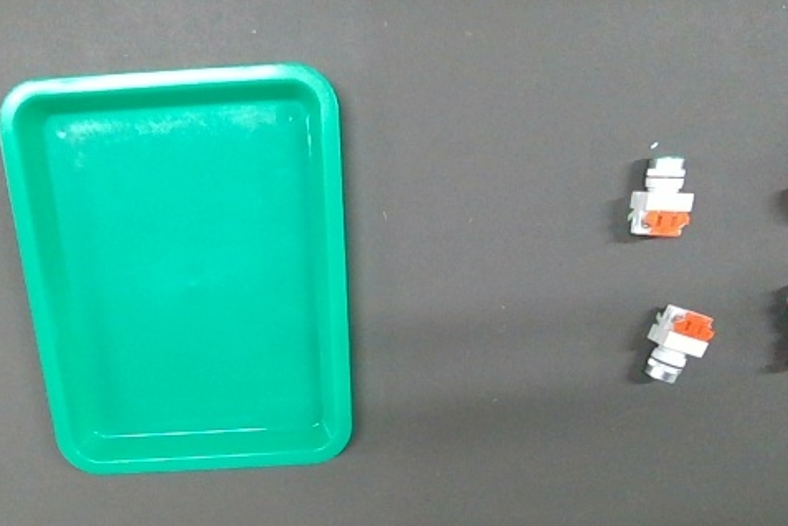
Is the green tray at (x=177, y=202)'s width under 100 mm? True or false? False
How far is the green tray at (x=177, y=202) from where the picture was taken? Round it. The green tray at (x=177, y=202) sits about 53 cm away.
